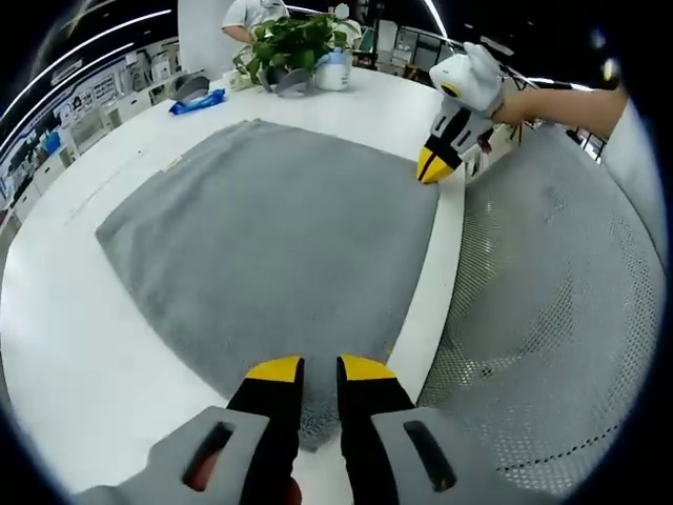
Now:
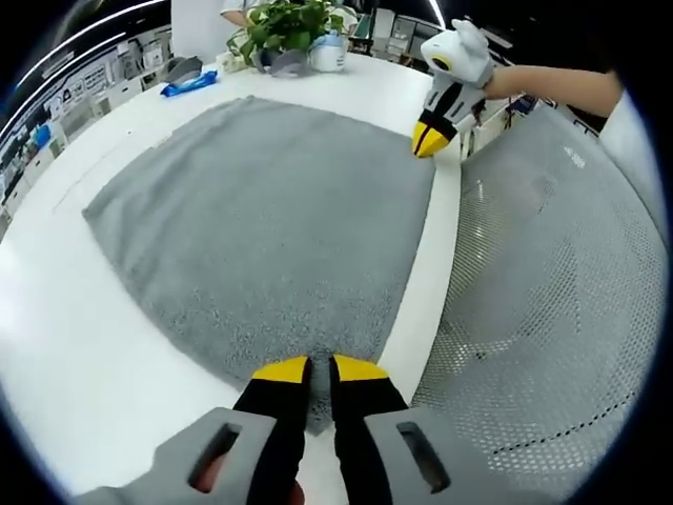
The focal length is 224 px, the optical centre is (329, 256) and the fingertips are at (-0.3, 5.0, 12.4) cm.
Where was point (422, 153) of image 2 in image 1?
[426, 179]
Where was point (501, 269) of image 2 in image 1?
[502, 288]
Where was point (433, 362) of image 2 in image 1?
[436, 375]
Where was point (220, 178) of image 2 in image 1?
[229, 207]
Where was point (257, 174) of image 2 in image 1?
[264, 200]
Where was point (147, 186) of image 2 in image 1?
[159, 212]
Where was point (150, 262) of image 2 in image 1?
[164, 289]
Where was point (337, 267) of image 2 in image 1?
[341, 294]
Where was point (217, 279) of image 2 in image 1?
[227, 305]
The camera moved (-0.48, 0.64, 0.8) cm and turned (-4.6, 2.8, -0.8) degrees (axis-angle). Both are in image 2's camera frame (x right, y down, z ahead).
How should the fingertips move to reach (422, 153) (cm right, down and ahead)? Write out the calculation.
Same point in image 1: (426, 179)
Lens distortion: too large to triangulate
Depth ≈ 25.1 cm
Right of the camera ≈ 12.2 cm
Down from the camera ≈ -13.5 cm
From the fingertips = (right, down, depth) - fingertips = (12.2, -13.5, 25.1) - (-0.3, 5.0, 12.4) = (12.5, -18.5, 12.7) cm
Would the fingertips close on that exact spot? no
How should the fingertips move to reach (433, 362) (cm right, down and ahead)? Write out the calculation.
Same point in image 1: (436, 375)
Lens distortion: too large to triangulate
Depth ≈ 13.0 cm
Right of the camera ≈ 7.3 cm
Down from the camera ≈ 7.4 cm
From the fingertips = (right, down, depth) - fingertips = (7.3, 7.4, 13.0) - (-0.3, 5.0, 12.4) = (7.6, 2.4, 0.6) cm
Would the fingertips close on that exact spot? no
